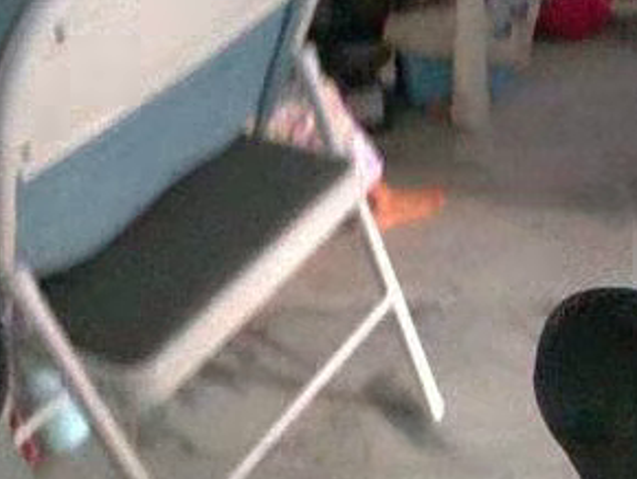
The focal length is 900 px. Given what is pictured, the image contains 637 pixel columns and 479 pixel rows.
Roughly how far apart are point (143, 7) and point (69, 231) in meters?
0.22

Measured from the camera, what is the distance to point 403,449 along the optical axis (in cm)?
109.5

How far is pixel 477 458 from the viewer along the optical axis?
1.07 metres

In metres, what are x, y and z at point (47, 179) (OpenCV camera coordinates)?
(-0.206, -0.045, 0.661)

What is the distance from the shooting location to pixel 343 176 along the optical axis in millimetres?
917

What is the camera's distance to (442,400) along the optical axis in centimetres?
114.2

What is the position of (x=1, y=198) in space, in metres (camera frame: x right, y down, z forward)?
(-0.221, -0.028, 0.603)

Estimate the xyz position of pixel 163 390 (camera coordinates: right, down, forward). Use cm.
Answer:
(-13.1, 12.7, 73.6)

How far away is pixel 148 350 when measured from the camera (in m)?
0.73

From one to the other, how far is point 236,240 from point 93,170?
6.64 inches

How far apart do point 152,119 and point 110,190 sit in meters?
0.07

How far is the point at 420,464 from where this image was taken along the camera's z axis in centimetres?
107.2

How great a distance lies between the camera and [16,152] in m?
0.59

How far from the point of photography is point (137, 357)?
0.73m

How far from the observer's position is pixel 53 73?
57.3 centimetres
